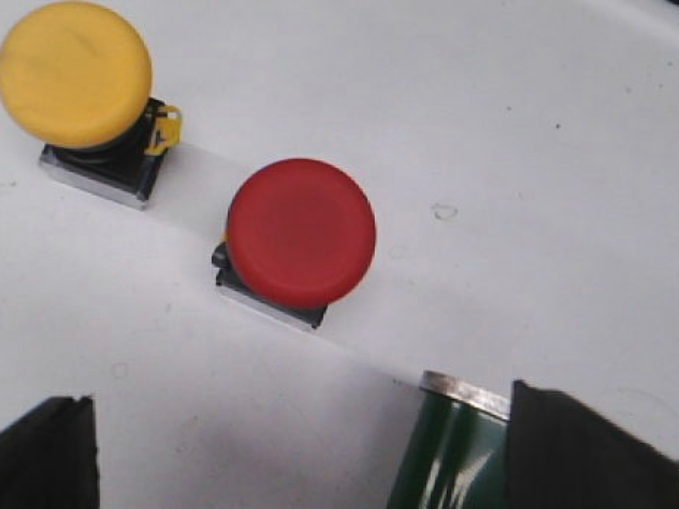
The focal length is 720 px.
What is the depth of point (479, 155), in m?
0.269
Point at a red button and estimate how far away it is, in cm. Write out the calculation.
Position in the image: (302, 221)
Edge pixels: (228, 233), (375, 233)
Size in the image = 375 - 228 = 147 px
Real size ≈ 3.7 cm
Depth = focal length × real size / size in the image = 720 × 3.7 / 147 = 18.1 cm
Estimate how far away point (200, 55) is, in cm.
26.4
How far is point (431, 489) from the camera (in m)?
0.179
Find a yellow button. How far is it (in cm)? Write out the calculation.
Position in the image: (72, 63)
Edge pixels: (74, 2), (74, 147)
Size in the image = 147 - 2 = 145 px
Real size ≈ 3.7 cm
Depth = focal length × real size / size in the image = 720 × 3.7 / 145 = 18.4 cm
